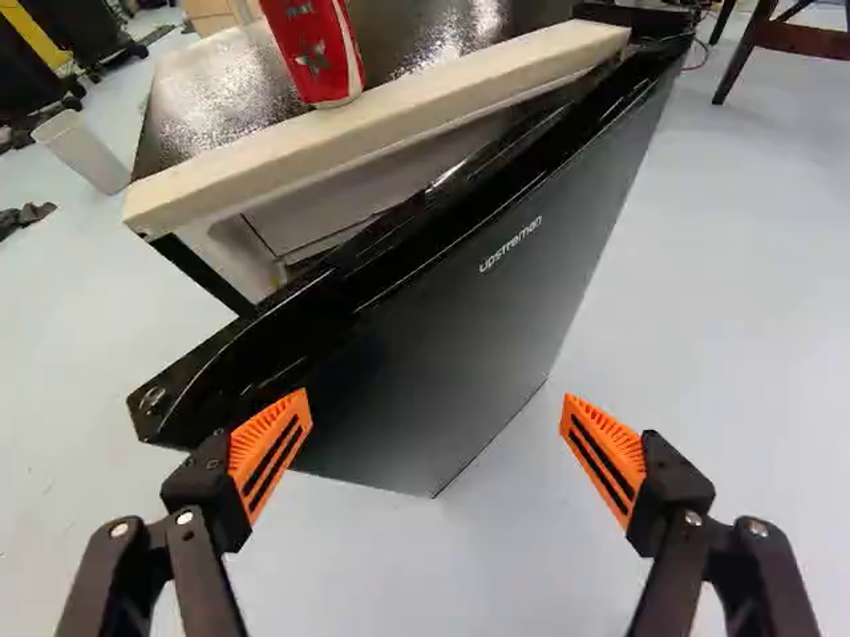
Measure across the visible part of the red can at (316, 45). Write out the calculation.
Physical size ≈ 5.2 cm
Endpoints: (285, 58), (351, 32)
Size in pixels = √((351 - 285)² + (58 - 32)²) = 71 px
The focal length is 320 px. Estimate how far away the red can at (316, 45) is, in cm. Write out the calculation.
Distance = focal length × physical size / size in pixels = 320 × 5.2 / 71 = 23.4 cm
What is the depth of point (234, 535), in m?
0.12
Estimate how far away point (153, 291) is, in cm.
136.0
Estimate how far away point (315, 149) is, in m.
0.24
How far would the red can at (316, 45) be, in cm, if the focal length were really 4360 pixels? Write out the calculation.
Distance = focal length × physical size / size in pixels = 4360 × 5.2 / 71 = 319.3 cm
